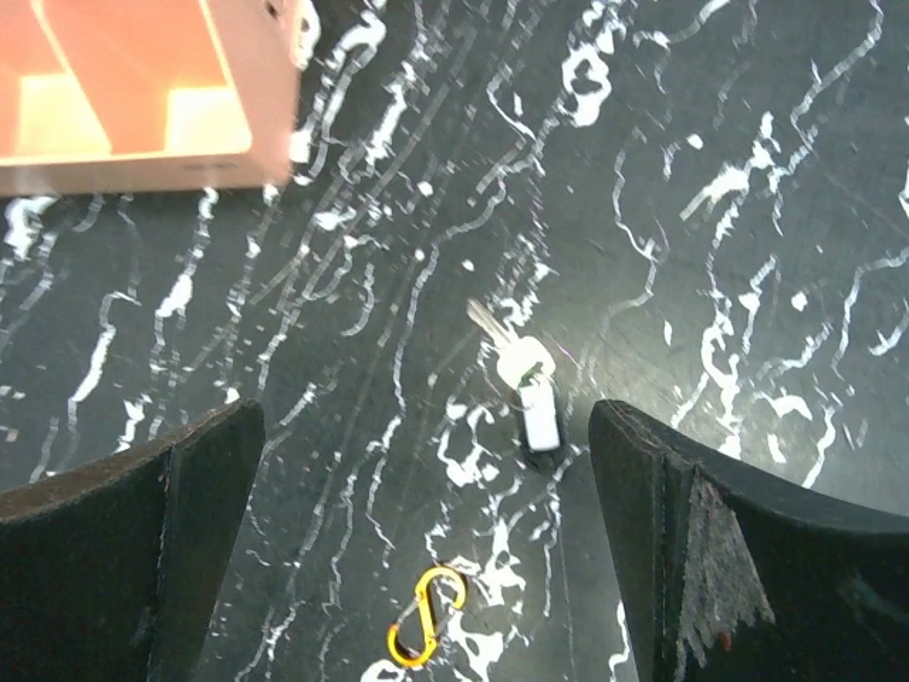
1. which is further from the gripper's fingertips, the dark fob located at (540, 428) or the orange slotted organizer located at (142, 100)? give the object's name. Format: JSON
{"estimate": "orange slotted organizer"}
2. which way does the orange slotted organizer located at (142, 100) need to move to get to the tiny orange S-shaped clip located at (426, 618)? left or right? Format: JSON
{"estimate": "right"}
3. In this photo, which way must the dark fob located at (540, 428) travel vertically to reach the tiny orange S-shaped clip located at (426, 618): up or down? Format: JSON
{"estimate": "down"}
